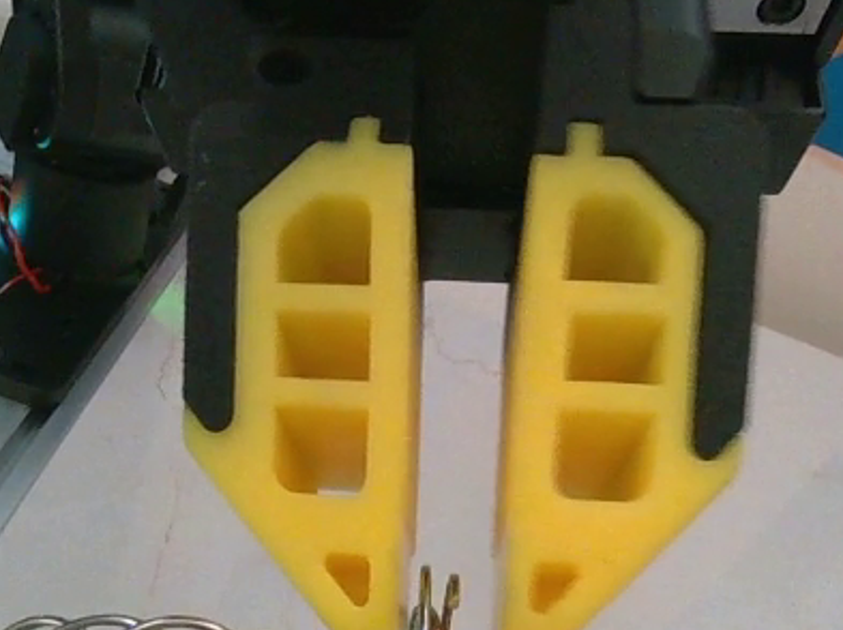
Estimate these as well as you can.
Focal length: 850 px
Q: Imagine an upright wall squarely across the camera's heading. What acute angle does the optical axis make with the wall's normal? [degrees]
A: 31°
